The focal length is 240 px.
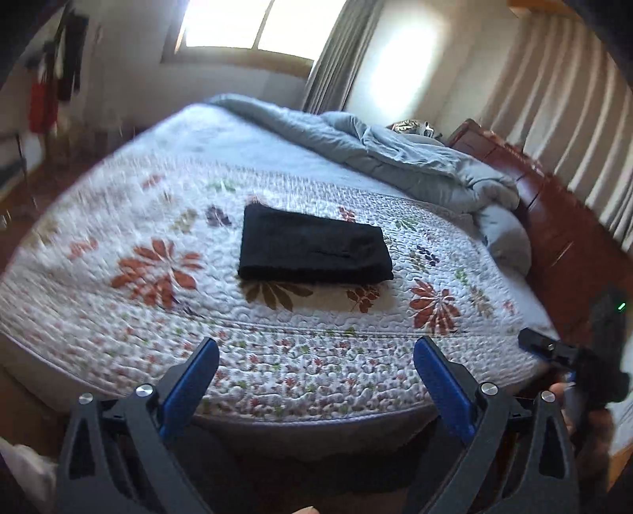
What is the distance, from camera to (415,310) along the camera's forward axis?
513 millimetres

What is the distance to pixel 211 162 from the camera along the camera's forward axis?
732 mm

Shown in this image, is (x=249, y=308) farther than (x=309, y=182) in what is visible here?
No

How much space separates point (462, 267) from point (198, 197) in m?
0.833

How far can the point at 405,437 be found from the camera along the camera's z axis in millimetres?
418

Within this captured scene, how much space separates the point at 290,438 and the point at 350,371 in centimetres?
14.7

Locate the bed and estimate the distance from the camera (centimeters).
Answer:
(158, 221), 44.4 centimeters

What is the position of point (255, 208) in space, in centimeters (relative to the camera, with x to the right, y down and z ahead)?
(-13.8, -13.9, 53.0)

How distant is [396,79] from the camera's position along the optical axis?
161.8 centimetres

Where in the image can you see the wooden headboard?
(554, 221)

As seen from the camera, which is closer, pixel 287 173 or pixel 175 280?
pixel 175 280

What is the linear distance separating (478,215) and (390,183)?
18.30 inches

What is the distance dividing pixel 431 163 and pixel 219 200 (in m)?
0.934

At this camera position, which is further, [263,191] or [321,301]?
[263,191]

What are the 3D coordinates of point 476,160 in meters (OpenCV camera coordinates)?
(0.940, -0.640, 1.094)

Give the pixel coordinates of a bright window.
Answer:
(253, 23)

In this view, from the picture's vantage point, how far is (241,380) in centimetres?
29.8

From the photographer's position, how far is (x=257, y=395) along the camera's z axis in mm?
293

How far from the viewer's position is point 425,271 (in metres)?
0.627

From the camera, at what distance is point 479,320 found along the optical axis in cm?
55.2

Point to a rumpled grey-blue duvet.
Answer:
(415, 157)
